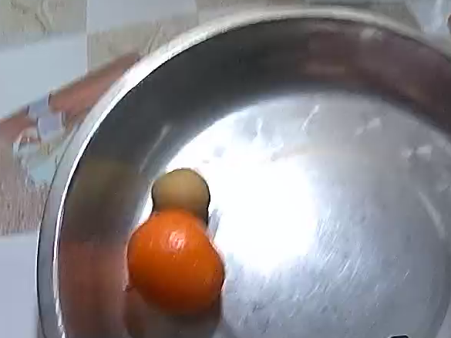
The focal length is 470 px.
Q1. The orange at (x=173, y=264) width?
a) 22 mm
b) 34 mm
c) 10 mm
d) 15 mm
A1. b)

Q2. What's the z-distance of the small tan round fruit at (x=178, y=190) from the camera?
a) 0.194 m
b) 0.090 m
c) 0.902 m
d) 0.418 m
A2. a)

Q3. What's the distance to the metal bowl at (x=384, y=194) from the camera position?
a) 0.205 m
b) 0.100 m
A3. a)

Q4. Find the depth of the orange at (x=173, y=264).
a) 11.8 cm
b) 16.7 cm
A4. b)

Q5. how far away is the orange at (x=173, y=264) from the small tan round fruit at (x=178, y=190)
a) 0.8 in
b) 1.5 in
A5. b)

